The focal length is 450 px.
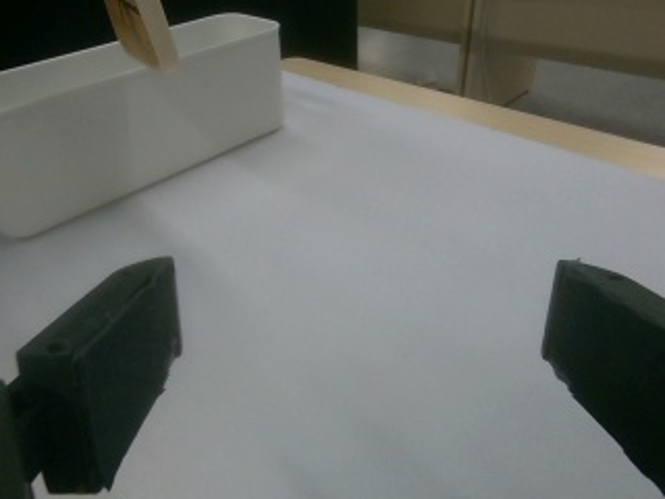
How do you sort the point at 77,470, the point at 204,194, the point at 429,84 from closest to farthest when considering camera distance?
the point at 77,470, the point at 204,194, the point at 429,84

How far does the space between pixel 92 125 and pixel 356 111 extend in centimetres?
25.3

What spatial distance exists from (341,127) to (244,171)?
112mm

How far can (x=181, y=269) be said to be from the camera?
0.963 ft

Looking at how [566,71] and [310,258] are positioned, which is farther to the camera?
[566,71]

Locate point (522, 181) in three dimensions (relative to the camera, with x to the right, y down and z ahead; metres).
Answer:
(0.144, -0.051, 0.347)

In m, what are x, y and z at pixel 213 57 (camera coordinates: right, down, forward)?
(-0.096, -0.154, 0.358)

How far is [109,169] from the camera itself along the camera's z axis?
343 mm

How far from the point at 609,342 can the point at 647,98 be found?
2.396m

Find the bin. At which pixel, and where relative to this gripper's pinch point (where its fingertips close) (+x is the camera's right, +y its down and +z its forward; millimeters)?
(102,115), offset (-172, -104, 209)

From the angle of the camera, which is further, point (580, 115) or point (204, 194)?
point (580, 115)

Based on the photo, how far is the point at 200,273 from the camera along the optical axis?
28.9 centimetres

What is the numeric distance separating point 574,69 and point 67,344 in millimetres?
2674

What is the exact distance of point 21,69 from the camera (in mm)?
351

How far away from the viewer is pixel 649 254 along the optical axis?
0.909ft

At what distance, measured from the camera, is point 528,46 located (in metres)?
1.522

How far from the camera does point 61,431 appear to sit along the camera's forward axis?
0.208 feet

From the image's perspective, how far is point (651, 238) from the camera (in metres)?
0.289
